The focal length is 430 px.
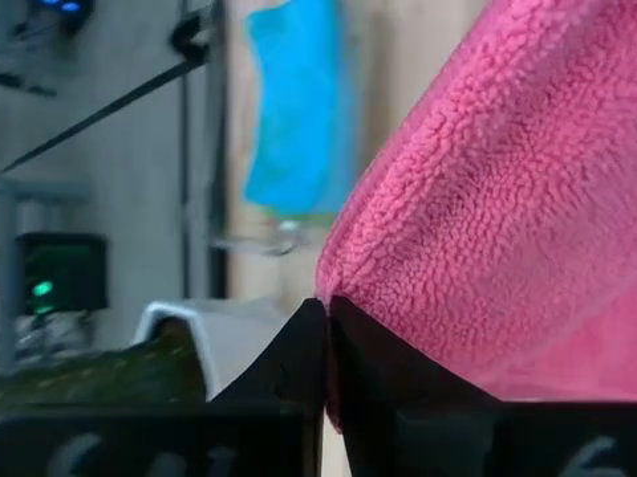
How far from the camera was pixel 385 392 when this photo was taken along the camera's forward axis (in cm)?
6.2

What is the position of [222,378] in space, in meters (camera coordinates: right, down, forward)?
(-0.083, 0.121, 0.364)

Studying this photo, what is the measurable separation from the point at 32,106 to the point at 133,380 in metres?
4.248

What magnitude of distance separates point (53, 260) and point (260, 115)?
259.4 centimetres

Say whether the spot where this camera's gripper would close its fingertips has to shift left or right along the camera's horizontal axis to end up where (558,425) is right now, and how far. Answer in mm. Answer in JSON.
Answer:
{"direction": "right", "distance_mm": 18}

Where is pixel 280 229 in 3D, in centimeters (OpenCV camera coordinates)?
(-4.5, -1.0, 49.7)

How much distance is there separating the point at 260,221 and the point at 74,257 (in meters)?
2.484

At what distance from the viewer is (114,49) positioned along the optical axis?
2.627 meters

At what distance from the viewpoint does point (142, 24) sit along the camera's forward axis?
2409mm

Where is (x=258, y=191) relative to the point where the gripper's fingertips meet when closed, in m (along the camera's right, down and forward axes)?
(-0.061, -0.066, 0.310)

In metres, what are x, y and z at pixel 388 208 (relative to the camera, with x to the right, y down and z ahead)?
(0.017, -0.007, 0.110)

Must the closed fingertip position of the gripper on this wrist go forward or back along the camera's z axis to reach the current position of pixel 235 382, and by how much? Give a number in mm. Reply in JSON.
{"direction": "back", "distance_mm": 47}

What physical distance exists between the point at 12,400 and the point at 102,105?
290.5 centimetres

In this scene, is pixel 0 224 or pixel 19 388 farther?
pixel 0 224

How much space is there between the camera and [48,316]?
2532mm

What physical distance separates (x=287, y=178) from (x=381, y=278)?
302 mm

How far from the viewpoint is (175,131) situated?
2.162 m

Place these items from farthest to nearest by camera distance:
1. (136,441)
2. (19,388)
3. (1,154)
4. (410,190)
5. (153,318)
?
1. (1,154)
2. (153,318)
3. (19,388)
4. (410,190)
5. (136,441)

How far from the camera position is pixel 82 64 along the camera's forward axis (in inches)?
115.84

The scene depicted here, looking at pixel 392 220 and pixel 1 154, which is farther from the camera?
pixel 1 154

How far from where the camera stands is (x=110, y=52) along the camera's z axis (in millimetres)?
2667

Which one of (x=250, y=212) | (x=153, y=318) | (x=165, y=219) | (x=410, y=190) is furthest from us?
(x=165, y=219)

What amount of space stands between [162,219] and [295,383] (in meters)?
2.313

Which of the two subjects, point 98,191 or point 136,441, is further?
point 98,191

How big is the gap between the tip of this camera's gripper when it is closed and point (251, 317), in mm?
332

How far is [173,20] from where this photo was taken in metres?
2.202

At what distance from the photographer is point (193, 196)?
2046 millimetres
